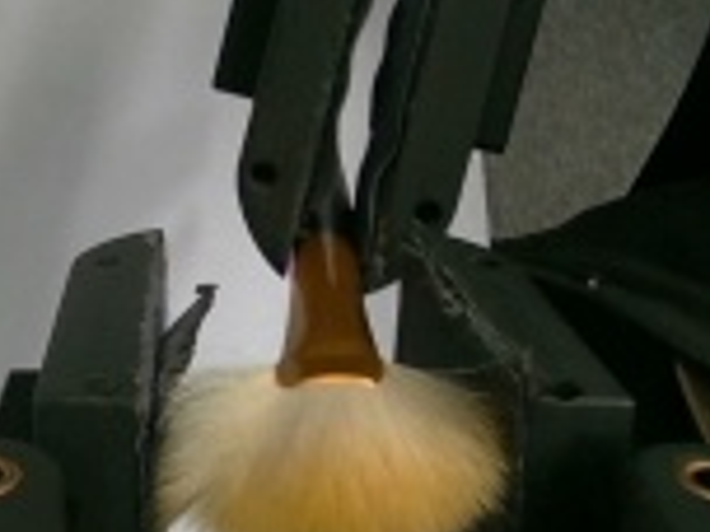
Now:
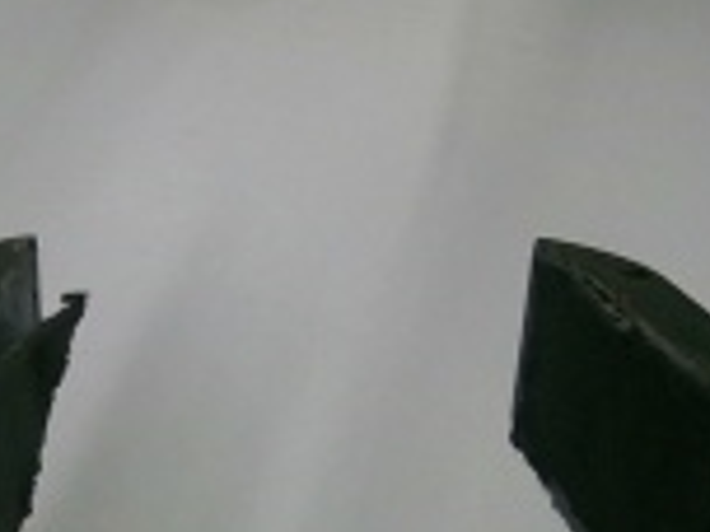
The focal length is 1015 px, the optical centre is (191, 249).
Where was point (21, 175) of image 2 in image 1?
out of view
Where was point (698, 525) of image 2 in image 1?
on the gripper
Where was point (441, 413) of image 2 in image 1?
out of view
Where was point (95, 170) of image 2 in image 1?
out of view
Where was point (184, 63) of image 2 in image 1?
out of view
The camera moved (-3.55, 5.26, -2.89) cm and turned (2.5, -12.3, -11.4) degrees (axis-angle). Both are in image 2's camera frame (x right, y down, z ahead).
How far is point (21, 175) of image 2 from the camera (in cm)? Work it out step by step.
In image 1: out of view, so can't triangulate
Estimated depth ≈ 23.4 cm
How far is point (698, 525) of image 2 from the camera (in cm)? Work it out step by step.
In image 1: it moves with the camera, so can't triangulate
Estimated depth ≈ 7.3 cm
